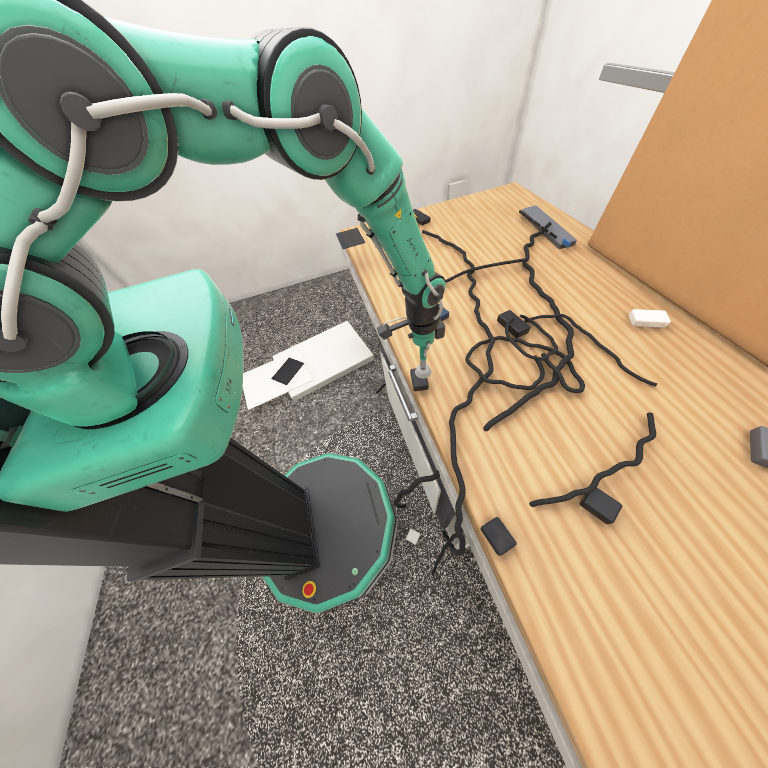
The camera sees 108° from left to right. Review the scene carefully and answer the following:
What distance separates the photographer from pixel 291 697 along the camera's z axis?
0.99 m

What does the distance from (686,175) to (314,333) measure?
1.87 m

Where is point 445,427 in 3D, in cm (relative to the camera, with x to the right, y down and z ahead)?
(16.5, 11.6, 73.7)

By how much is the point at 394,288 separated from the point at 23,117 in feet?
3.27

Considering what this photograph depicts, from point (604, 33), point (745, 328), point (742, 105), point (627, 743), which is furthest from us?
point (604, 33)

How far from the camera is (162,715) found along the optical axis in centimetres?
100.1

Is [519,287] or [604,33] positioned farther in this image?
[604,33]

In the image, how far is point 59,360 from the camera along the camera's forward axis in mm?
220

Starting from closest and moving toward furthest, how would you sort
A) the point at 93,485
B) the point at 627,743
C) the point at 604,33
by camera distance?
the point at 93,485 < the point at 627,743 < the point at 604,33

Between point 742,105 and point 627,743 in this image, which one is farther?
point 742,105

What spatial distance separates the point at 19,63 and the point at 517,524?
0.80 m

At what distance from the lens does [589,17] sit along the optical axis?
1.40 m

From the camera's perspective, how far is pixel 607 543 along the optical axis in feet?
1.83

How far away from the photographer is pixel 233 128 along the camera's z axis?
8.54 inches

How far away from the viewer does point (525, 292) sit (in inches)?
39.17

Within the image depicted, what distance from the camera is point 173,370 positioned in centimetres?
30.5

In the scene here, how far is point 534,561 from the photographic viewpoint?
55.5 cm

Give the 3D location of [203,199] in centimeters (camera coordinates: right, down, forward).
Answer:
(-116.4, -119.0, 177.5)

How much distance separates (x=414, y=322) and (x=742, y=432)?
82.3cm

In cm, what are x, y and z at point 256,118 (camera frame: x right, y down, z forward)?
(-9.9, -20.5, 21.3)

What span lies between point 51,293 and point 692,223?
4.317 ft

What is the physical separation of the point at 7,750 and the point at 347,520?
4.033 feet

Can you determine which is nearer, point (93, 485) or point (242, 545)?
point (93, 485)
